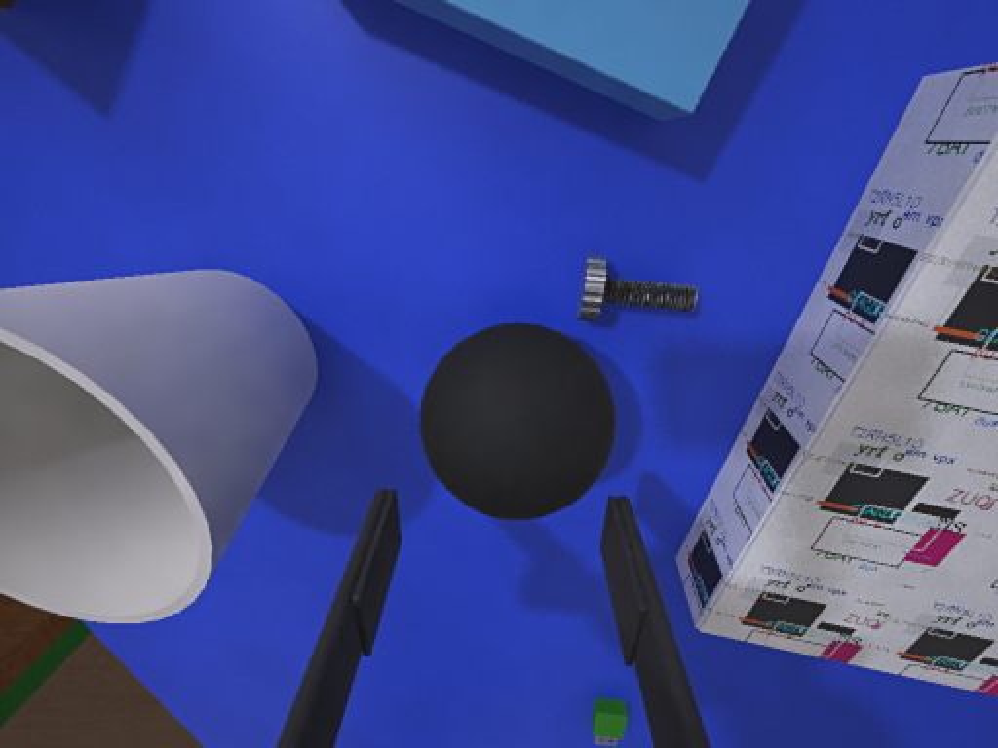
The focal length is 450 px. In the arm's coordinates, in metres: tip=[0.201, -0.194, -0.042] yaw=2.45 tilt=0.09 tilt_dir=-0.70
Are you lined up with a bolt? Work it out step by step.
Bolt: at (626, 291)
Spot straight below the gripper: (501, 514)
Offset right in the image ≈ 0.031 m
Offset up in the image ≈ 0.060 m
Image right, in the arm's axes = (cos(yaw), sin(yaw)) = (cos(2.45), sin(2.45)) = (-0.770, 0.638)
Image up, in the arm's axes = (-sin(yaw), cos(yaw)) = (-0.638, -0.770)
Move = offset right × image right + offset up × image up = 0.031 × (-0.770, 0.638) + 0.060 × (-0.638, -0.770) = (-0.062, -0.026) m
Target = tip + move = (0.201, -0.194) + (-0.062, -0.026) = (0.139, -0.220) m
Length of the move = √((-0.062)² + (-0.026)²) = 0.067 m
Lined up (within 0.02 m)? 0.067 ≥ 0.02, so no
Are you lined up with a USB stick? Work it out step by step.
USB stick: at (609, 721)
Spot straight below the gripper: (501, 514)
Offset right in the image ≈ 0.056 m
Offset up in the image ≈ -0.171 m
Image right, in the arm's axes = (cos(yaw), sin(yaw)) = (cos(2.45), sin(2.45)) = (-0.770, 0.638)
Image up, in the arm's axes = (-sin(yaw), cos(yaw)) = (-0.638, -0.770)
Move = offset right × image right + offset up × image up = 0.056 × (-0.770, 0.638) + (-0.171) × (-0.638, -0.770) = (0.066, 0.167) m
Target = tip + move = (0.201, -0.194) + (0.066, 0.167) = (0.267, -0.027) m
Length of the move = √(0.066² + 0.167²) = 0.180 m
Lined up (within 0.02 m)? 0.180 ≥ 0.02, so no
